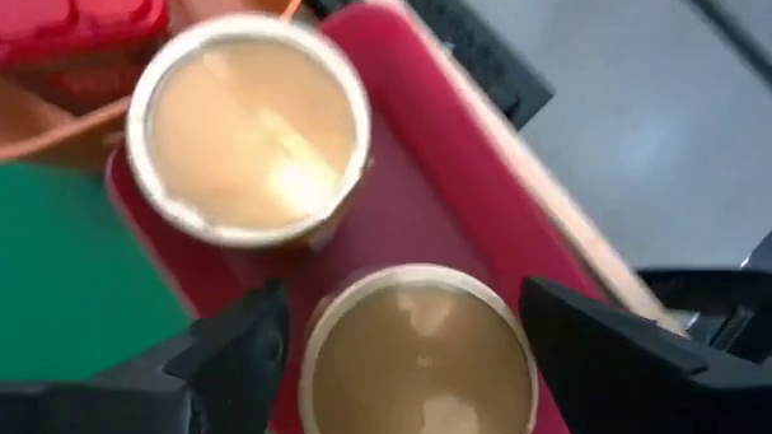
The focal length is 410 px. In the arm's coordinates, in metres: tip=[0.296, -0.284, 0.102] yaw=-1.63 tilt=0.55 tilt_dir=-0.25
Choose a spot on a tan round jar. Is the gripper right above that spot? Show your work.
Tan round jar: at (419, 362)
Spot straight below the gripper: (412, 294)
Gap right in the image ≈ -0.002 m
Gap up in the image ≈ -0.015 m
Image right, in the arm's axes = (cos(yaw), sin(yaw)) = (cos(-1.63), sin(-1.63)) = (-0.059, -0.998)
Image up, in the arm's axes = (-sin(yaw), cos(yaw)) = (0.998, -0.059)
Move = gap right · image right + gap up · image up = -0.002 · (-0.059, -0.998) + (-0.015) · (0.998, -0.059) = (-0.015, 0.003) m
New position = tip + move = (0.296, -0.284) + (-0.015, 0.003) = (0.281, -0.281) m
Length of the move = √((-0.015)² + 0.003²) = 0.015 m
Lined up (within 0.02 m)? 0.015 < 0.02, so yes
